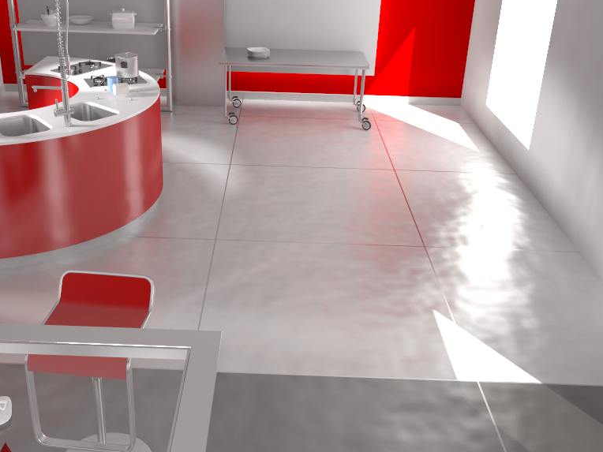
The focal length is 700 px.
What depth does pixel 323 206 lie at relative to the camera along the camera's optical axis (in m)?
5.63

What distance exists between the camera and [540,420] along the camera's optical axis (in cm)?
349

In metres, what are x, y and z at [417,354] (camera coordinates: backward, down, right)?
(-3.91, 0.70, 0.64)

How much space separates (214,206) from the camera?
5.53 metres

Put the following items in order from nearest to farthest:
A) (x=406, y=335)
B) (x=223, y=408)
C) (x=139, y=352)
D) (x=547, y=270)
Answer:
1. (x=139, y=352)
2. (x=223, y=408)
3. (x=406, y=335)
4. (x=547, y=270)

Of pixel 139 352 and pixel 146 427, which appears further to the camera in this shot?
pixel 139 352

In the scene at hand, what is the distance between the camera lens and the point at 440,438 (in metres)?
3.33

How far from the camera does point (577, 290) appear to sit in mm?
4632

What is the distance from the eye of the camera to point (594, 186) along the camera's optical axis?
4.91m

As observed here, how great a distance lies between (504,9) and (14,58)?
5.18 metres

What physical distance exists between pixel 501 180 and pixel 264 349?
3.33 m

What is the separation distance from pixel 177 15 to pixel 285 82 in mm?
1506

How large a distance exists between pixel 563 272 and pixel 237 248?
223 centimetres

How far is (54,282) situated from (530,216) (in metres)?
3.63

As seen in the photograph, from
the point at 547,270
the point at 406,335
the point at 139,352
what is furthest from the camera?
the point at 547,270

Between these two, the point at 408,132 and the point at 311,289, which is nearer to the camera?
the point at 311,289

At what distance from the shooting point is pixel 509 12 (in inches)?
276

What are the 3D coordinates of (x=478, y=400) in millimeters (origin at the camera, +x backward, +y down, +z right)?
(-3596, 872, 885)

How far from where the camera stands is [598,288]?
467 cm

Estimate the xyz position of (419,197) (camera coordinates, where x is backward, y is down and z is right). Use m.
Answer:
(-5.88, -0.24, 0.98)

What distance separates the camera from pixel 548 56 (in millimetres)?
5755

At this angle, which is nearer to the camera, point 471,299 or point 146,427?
point 146,427

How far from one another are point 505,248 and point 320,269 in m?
1.40
